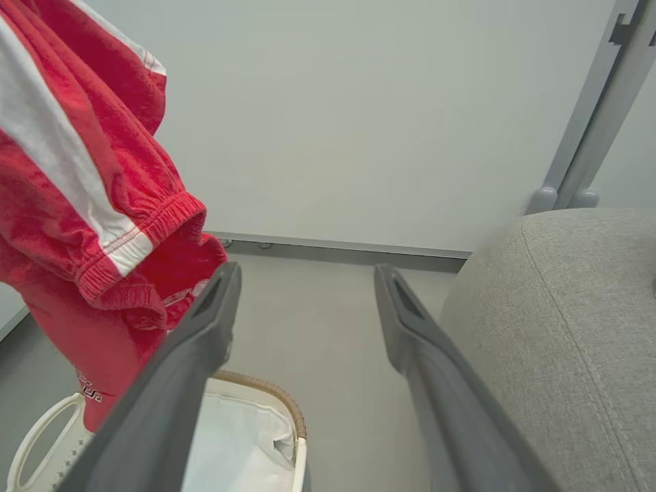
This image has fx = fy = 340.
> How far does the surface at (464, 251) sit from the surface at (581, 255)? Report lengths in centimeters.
42.5
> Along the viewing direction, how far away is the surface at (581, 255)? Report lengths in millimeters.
309
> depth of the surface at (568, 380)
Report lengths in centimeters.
24.1
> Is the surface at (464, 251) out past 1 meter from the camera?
No.
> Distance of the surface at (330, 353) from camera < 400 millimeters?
No.
